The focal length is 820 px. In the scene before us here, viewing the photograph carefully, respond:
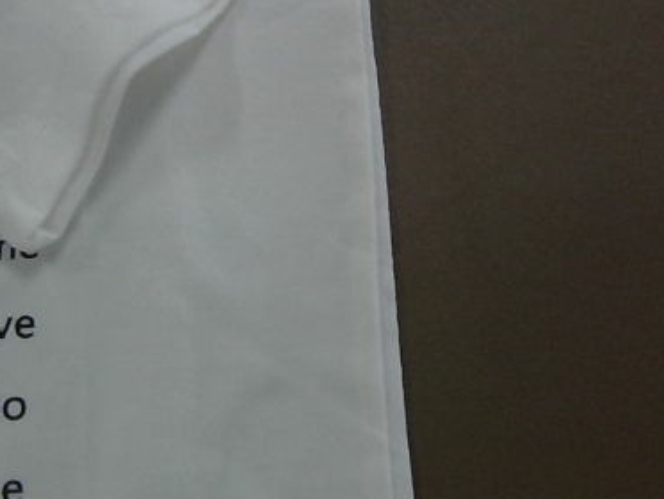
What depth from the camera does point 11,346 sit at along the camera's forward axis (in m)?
0.225

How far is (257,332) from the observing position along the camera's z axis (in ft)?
0.753

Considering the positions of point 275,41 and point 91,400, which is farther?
point 275,41

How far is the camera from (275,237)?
9.25 inches

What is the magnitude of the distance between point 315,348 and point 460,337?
0.134 feet

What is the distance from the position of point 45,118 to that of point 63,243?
38 mm

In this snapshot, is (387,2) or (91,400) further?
(387,2)

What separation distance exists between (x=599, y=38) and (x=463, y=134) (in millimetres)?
51

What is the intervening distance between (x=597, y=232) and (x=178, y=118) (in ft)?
0.410

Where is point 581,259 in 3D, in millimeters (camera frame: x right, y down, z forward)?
(71, 3, 240)

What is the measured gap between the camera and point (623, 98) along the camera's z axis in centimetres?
25.0

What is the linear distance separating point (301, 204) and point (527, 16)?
89 millimetres

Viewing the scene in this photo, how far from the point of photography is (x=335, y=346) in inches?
9.05

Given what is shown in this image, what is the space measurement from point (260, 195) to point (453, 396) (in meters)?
0.079

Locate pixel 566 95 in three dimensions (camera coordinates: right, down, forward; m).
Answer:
(0.069, -0.045, 0.249)

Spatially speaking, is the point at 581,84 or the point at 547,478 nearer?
the point at 547,478

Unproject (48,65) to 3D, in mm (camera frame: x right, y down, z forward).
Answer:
(-84, -55, 241)

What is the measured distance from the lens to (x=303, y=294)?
0.232m

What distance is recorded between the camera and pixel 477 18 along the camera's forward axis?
0.252 m

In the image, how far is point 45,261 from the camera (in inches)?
9.04

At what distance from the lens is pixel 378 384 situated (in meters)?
0.229
